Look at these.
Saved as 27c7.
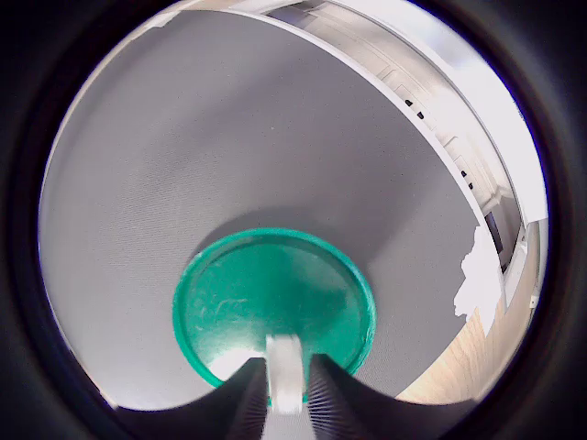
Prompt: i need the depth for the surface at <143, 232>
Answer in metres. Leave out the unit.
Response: 0.094

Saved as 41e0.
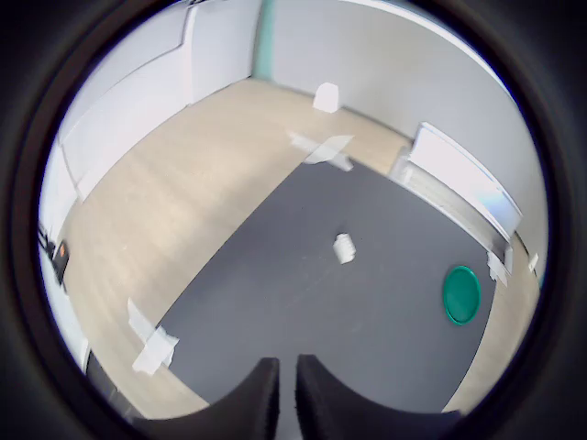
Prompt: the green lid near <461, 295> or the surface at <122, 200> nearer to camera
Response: green lid near <461, 295>

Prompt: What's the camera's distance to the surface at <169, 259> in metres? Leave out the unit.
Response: 0.276

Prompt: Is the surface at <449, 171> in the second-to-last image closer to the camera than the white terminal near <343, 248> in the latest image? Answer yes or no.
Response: Yes

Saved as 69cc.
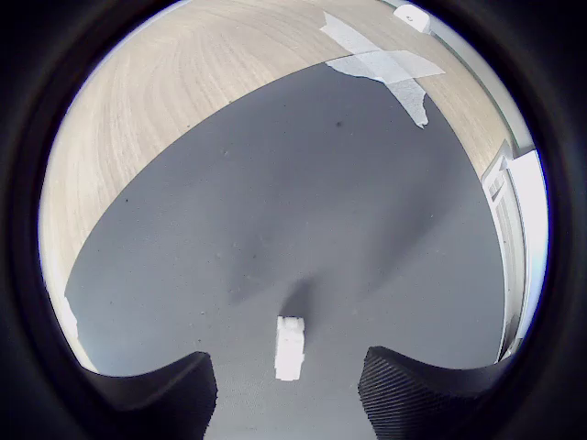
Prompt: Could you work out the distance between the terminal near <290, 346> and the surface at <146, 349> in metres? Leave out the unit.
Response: 0.097

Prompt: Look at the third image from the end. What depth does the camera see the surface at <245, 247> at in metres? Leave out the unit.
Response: 0.095

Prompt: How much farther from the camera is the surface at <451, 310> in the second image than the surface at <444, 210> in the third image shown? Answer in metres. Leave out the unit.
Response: 0.130

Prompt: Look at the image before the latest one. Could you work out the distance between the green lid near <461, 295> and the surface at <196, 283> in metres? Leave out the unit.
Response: 0.335

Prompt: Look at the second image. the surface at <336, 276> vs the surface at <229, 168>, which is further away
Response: surface at <229, 168>

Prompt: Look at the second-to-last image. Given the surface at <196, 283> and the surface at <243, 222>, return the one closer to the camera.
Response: surface at <196, 283>

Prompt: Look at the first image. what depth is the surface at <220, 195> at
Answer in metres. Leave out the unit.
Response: 0.096

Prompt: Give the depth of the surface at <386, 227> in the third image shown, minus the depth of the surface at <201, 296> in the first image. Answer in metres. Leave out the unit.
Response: 0.024

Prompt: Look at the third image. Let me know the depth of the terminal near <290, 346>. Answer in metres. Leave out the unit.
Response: 0.093

